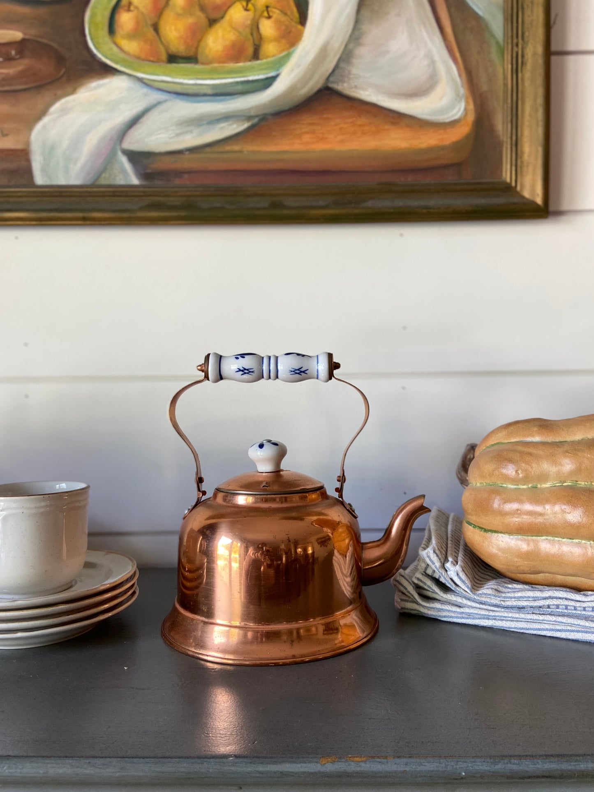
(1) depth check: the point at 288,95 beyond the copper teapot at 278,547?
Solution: yes
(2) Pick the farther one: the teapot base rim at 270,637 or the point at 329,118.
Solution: point at 329,118
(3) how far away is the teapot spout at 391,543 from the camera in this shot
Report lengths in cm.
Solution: 73.8
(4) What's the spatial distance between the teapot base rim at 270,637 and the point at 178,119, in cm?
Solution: 53.1
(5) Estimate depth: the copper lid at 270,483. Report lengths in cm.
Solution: 70.2
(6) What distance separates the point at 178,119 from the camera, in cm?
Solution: 89.5
